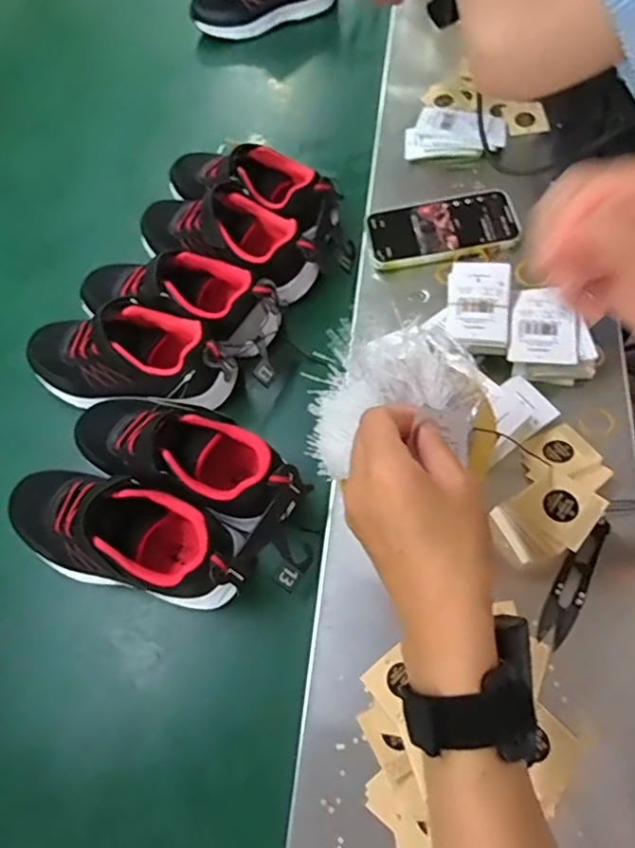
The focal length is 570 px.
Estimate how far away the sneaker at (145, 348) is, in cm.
54.6
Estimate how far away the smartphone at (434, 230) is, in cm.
58.0
